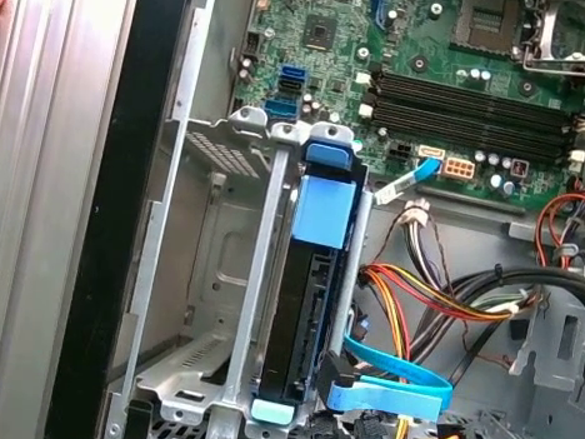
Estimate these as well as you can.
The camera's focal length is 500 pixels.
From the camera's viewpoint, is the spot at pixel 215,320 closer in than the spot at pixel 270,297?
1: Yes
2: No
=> 2: No
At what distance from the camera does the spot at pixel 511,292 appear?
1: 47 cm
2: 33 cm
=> 2: 33 cm
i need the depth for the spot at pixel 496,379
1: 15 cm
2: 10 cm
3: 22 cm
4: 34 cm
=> 4: 34 cm
